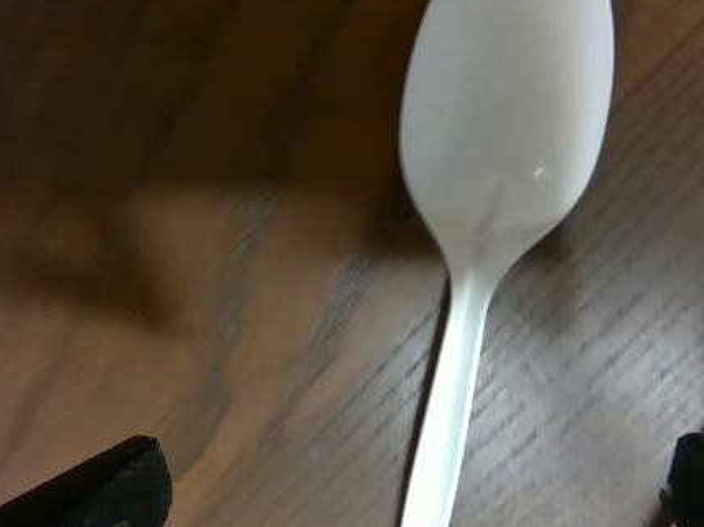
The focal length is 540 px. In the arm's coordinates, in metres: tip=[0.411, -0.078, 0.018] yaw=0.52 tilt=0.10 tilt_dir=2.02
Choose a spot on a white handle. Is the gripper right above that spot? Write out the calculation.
White handle: pixel (444, 425)
Spot straight below the gripper: (408, 394)
Gap right in the picture ~ 0.009 m
Gap up in the picture ~ -0.007 m
Picture right, in the arm's axes = (cos(yaw), sin(yaw)) = (cos(0.52), sin(0.52)) = (0.868, 0.497)
Picture up, in the arm's axes = (-sin(yaw), cos(yaw)) = (-0.497, 0.868)
Move = gap right * picture right + gap up * picture up = 0.009 * (0.868, 0.497) + (-0.007) * (-0.497, 0.868) = (0.011, -0.002) m
Goal = tip + move = (0.411, -0.078) + (0.011, -0.002) = (0.422, -0.080) m
Distance to move = sqrt(0.011**2 + (-0.002)**2) = 0.011 m
Lined up (within 0.02 m)? 0.011 < 0.02, so yes
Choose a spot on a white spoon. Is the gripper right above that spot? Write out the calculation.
White spoon: pixel (506, 94)
Spot straight below the gripper: (408, 394)
Gap right in the picture ~ 0.018 m
Gap up in the picture ~ 0.065 m
Picture right, in the arm's axes = (cos(yaw), sin(yaw)) = (cos(0.52), sin(0.52)) = (0.868, 0.497)
Picture up, in the arm's axes = (-sin(yaw), cos(yaw)) = (-0.497, 0.868)
Move = gap right * picture right + gap up * picture up = 0.018 * (0.868, 0.497) + 0.065 * (-0.497, 0.868) = (-0.017, 0.065) m
Goal = tip + move = (0.411, -0.078) + (-0.017, 0.065) = (0.394, -0.013) m
Distance to move = sqrt((-0.017)**2 + 0.065**2) = 0.067 m
Lined up (within 0.02 m)? 0.067 >= 0.02, so no
